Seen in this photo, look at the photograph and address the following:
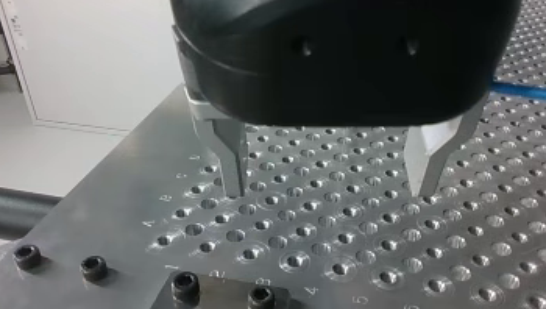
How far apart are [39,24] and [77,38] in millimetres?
120

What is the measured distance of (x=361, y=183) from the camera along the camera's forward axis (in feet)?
0.838

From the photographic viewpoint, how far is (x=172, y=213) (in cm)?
23.3

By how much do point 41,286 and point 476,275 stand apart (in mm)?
180

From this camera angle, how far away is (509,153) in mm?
282

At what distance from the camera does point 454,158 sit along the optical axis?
0.911ft

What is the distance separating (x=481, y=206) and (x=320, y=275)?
9.9 cm

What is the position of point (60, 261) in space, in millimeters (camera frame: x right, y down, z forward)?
(-90, 45, 206)

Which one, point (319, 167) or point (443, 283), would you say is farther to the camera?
point (319, 167)

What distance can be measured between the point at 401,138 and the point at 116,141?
4.646ft

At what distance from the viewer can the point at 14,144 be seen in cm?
156.7

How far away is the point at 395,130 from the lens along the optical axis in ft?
1.004

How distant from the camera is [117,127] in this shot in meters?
1.611

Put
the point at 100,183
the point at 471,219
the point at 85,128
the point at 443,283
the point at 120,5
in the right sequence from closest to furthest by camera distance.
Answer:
the point at 443,283
the point at 471,219
the point at 100,183
the point at 120,5
the point at 85,128

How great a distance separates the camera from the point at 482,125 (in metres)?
0.312

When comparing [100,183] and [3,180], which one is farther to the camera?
[3,180]

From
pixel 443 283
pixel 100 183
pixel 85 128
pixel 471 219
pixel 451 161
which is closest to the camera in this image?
pixel 443 283

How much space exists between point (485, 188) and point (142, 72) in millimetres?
1353

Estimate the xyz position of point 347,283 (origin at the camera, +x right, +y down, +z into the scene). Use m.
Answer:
(0.031, 0.053, 0.195)

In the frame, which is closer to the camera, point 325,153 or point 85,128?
point 325,153

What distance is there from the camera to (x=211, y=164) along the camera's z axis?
0.270 metres

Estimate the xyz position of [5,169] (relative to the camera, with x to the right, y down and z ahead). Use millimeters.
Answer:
(-792, 44, 1448)

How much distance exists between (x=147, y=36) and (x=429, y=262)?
4.374 feet
